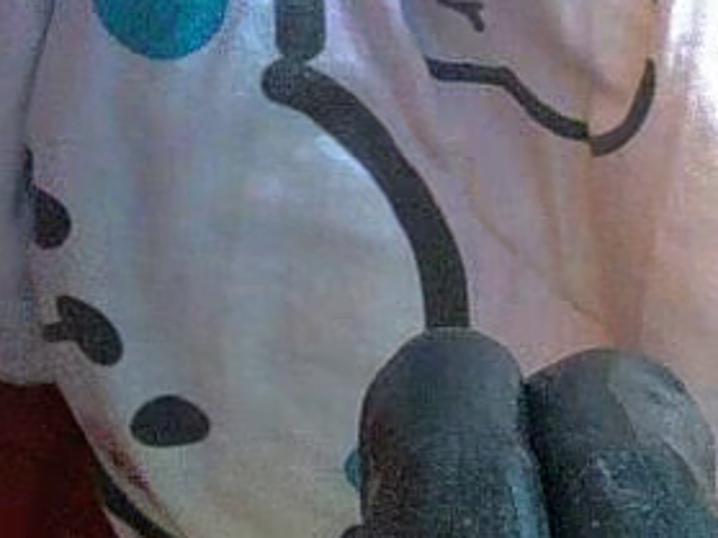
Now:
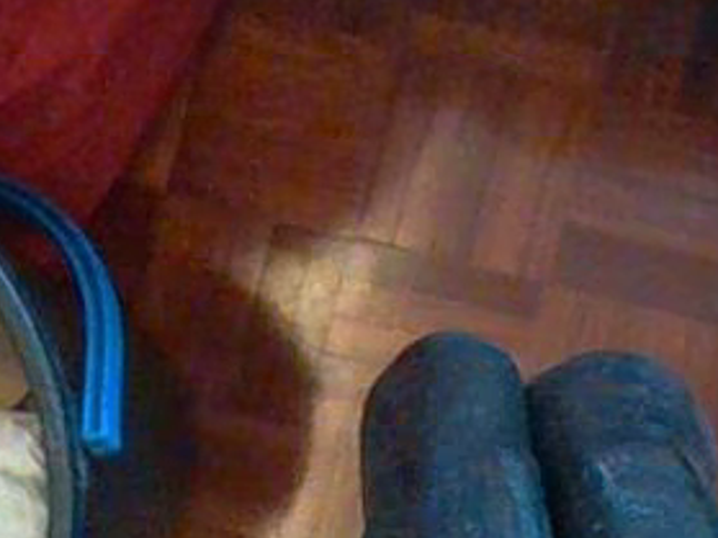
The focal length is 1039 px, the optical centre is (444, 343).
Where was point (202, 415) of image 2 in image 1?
out of view
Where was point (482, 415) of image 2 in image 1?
on the gripper
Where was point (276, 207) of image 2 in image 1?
out of view
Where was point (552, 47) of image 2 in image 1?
out of view
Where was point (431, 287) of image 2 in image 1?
out of view
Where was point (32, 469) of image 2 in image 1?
out of view
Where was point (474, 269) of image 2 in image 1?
out of view
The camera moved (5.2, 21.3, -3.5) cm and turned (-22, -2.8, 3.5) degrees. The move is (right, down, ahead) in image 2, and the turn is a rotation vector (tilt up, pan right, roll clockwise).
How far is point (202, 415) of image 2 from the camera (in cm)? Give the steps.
In image 1: out of view, so can't triangulate
Estimated depth ≈ 67.9 cm
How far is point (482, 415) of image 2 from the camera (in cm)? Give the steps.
In image 1: it moves with the camera, so can't triangulate
Estimated depth ≈ 7.9 cm
